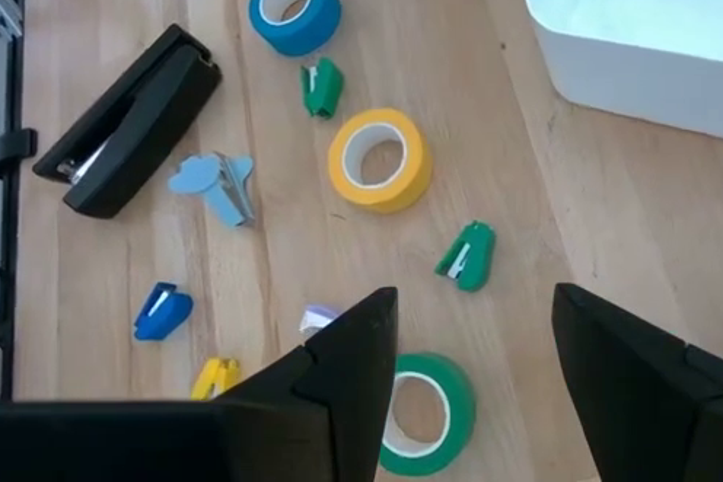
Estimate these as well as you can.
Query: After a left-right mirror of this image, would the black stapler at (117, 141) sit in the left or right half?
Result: Right.
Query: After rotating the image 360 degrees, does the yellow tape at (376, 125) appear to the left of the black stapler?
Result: No.
